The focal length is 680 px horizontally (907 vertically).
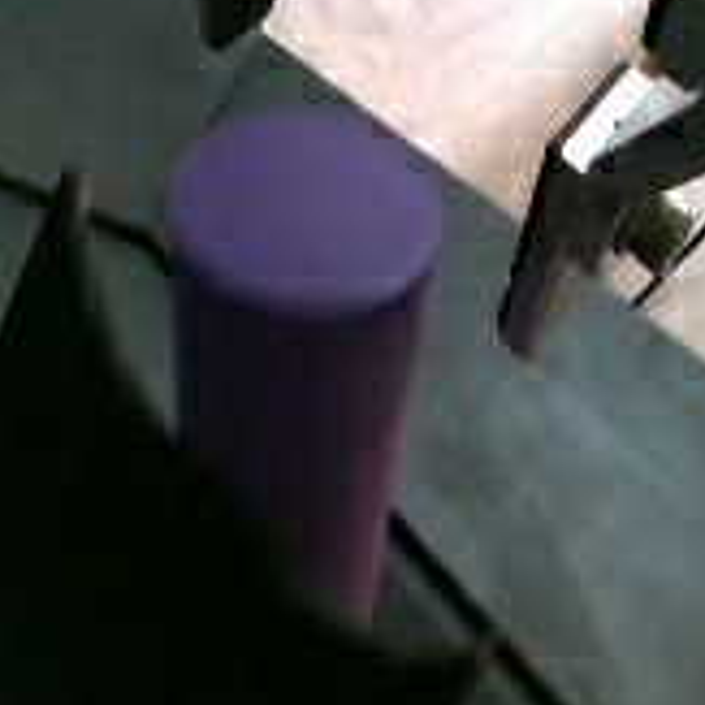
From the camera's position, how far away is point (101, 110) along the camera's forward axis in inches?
16.49

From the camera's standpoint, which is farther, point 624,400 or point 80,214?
point 624,400

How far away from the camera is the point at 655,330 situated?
0.423m

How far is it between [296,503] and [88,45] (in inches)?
14.49

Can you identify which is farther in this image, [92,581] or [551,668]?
[551,668]

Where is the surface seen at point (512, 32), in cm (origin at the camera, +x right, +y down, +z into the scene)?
(13.9, -20.9, 57.9)

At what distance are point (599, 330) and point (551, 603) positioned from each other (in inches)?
5.77

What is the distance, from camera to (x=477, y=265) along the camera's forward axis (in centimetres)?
44.5

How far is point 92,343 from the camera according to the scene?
14.1 centimetres

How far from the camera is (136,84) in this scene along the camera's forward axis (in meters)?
0.447

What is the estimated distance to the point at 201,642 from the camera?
0.121 metres

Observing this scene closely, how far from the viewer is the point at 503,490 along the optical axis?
1.170ft

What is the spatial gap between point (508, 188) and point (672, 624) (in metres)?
0.306

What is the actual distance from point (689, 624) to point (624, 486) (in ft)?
0.190

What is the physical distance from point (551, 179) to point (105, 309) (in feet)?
0.328

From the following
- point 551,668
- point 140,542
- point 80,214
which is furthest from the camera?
point 551,668

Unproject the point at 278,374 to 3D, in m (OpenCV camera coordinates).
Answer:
(-0.012, 0.002, 0.110)

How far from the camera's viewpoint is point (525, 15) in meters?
0.575

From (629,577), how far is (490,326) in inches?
5.23

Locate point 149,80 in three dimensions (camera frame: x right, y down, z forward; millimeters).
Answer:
(-142, -143, 458)

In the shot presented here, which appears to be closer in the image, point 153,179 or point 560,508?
point 560,508

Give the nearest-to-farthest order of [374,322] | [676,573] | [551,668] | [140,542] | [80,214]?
[374,322] → [140,542] → [80,214] → [551,668] → [676,573]

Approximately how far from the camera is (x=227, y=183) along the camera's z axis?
0.120 metres
